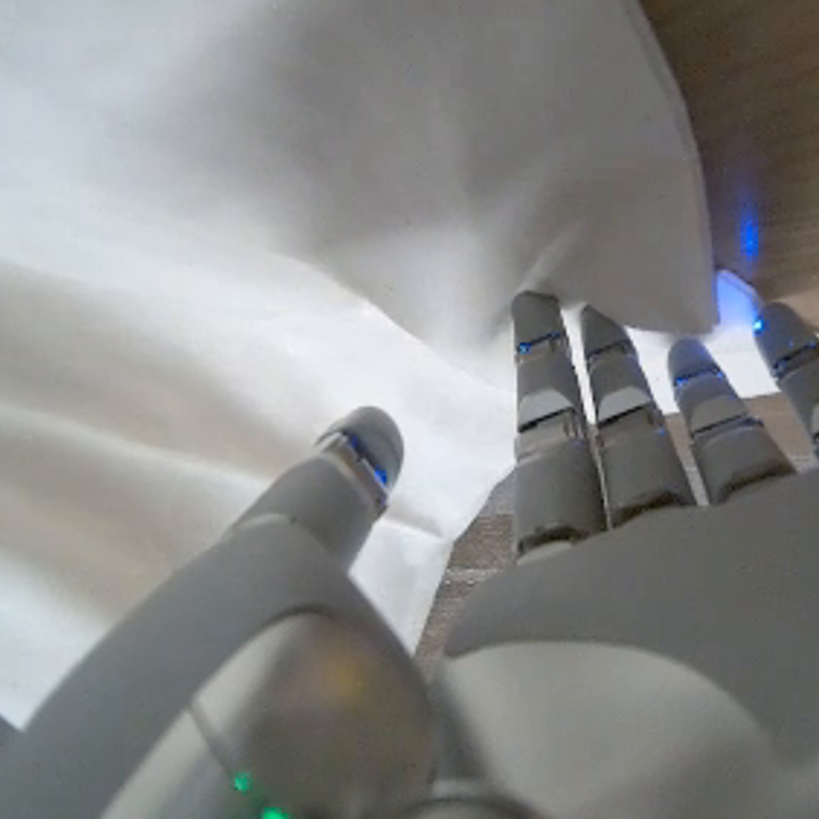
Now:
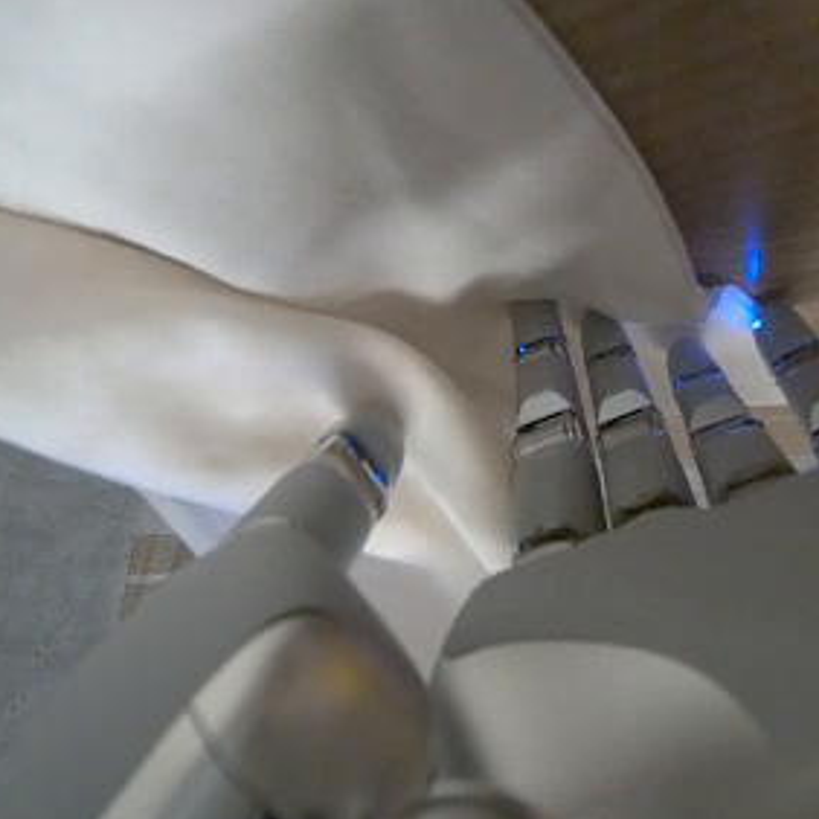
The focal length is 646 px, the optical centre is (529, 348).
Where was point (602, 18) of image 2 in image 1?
[707, 0]
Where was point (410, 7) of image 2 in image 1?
[518, 0]
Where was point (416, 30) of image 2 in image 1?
[521, 23]
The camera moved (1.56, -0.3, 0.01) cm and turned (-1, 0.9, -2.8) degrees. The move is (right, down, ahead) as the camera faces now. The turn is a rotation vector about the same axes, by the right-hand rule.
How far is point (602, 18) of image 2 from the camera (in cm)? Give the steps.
In image 1: (707, 0)
Lens distortion: small, but non-square pixels can throw off triangulation
Estimated depth ≈ 9.1 cm
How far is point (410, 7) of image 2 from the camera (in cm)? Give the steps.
In image 1: (518, 0)
Lens distortion: small, but non-square pixels can throw off triangulation
Estimated depth ≈ 9.0 cm
